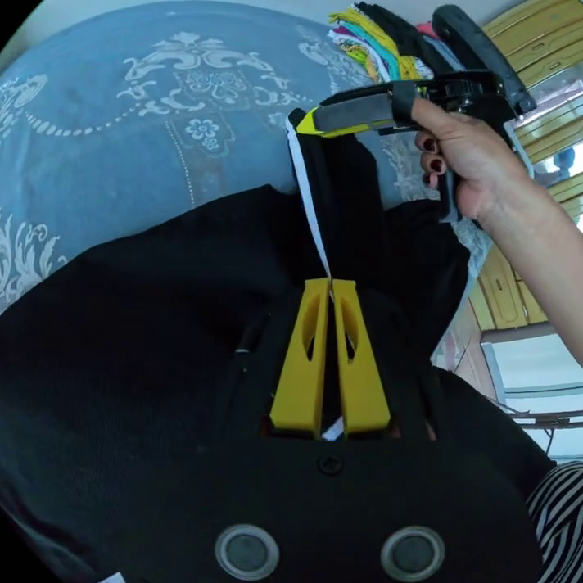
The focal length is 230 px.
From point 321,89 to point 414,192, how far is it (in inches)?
11.29

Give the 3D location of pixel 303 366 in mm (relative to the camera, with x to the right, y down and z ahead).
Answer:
(4, 26, 79)

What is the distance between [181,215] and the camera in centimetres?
20.0

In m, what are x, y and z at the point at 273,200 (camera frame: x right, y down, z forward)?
(-0.022, -0.096, 0.234)

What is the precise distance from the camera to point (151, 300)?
0.176 m

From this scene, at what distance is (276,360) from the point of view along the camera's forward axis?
82 mm

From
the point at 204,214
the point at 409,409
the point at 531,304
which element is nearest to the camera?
the point at 409,409

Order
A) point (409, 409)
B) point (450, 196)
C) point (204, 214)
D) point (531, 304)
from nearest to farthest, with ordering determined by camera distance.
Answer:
point (409, 409), point (450, 196), point (204, 214), point (531, 304)

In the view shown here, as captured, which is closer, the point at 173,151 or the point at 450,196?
the point at 450,196

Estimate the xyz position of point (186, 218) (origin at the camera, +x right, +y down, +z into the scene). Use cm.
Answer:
(-9.9, -6.6, 19.8)

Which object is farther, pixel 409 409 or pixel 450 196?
pixel 450 196

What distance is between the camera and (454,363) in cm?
124.8

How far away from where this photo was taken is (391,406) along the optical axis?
0.061m

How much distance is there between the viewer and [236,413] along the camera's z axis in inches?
2.63

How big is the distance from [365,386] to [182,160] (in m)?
0.264

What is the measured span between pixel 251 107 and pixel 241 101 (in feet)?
0.060

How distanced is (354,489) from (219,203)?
0.233m

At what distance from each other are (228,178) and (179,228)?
0.082 metres

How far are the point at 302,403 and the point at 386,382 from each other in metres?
0.028

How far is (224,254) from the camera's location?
0.199m

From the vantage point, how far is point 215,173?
0.736ft

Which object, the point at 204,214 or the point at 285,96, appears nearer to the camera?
the point at 204,214

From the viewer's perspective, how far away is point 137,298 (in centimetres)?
17.1
